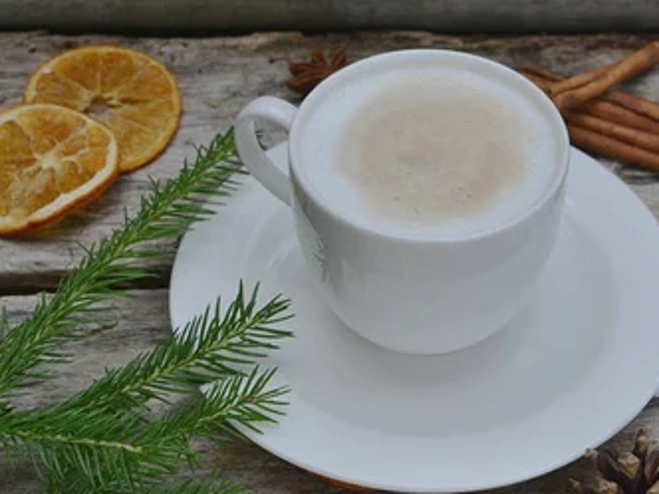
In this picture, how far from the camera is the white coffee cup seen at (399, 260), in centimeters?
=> 58.2cm
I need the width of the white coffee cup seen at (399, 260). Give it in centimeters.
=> 8.6cm
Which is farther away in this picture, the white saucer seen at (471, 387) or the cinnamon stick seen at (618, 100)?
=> the cinnamon stick
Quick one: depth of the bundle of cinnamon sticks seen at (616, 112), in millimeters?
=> 723mm
